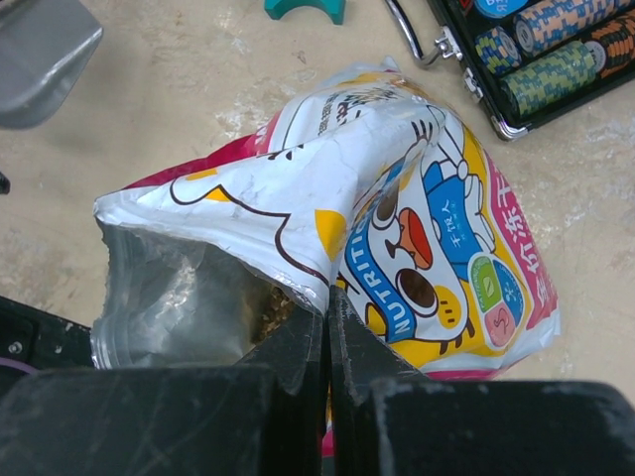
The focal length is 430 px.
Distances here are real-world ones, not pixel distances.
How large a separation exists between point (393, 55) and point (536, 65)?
0.13 metres

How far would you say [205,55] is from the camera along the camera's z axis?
18.21 inches

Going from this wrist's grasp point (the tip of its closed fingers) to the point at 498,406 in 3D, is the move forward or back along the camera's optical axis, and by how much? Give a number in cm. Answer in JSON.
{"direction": "back", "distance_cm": 11.6}

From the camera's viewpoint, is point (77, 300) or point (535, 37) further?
point (77, 300)

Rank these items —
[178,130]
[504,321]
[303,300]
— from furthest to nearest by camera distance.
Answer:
[178,130] → [504,321] → [303,300]

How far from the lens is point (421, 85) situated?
0.42 m

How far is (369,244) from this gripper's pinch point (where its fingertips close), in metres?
0.05

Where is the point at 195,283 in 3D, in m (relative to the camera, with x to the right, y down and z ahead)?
(-0.045, 0.017, 0.162)

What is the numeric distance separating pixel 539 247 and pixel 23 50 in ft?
1.64

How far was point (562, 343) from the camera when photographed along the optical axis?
398 millimetres

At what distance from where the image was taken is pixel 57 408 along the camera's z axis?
3.2cm

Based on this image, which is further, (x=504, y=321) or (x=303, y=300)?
(x=504, y=321)

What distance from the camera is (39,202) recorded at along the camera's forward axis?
0.51 m

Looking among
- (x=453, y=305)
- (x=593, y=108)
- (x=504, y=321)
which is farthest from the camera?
(x=593, y=108)

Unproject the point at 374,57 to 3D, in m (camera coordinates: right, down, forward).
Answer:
(0.057, -0.179, 0.426)

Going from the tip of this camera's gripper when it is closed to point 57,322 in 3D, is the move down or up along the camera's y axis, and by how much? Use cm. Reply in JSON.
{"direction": "down", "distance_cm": 7.1}

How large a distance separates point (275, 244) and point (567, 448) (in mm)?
107

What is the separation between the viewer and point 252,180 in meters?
0.15

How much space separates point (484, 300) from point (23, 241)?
52.3 centimetres

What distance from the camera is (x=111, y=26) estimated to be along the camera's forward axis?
484mm

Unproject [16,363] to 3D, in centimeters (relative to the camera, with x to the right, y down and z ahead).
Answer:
(-35.3, 14.7, 51.0)

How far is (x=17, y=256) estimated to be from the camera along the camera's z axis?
0.52m

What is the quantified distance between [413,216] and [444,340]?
0.06 m

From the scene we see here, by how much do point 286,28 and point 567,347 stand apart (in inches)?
16.51

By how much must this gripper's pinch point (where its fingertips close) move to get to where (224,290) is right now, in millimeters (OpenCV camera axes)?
(-37, -9, 13)

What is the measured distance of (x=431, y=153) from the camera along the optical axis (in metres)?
0.21

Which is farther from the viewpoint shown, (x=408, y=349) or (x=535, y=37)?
(x=535, y=37)
